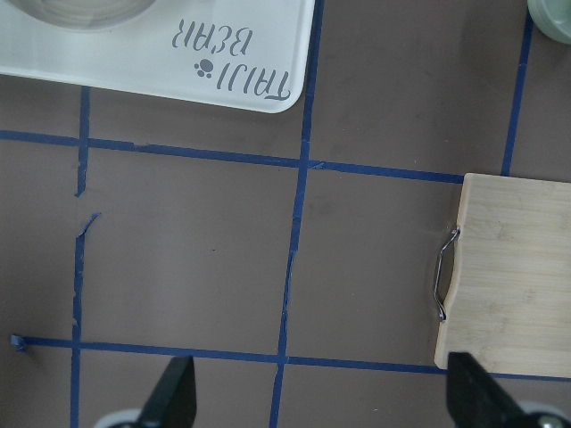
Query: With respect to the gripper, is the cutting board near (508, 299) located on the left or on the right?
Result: right
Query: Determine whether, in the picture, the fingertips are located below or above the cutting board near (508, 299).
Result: below
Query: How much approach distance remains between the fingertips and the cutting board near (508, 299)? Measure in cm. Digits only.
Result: 32.1
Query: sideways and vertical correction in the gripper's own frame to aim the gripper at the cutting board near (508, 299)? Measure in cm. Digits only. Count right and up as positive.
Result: [24.8, -7.8]
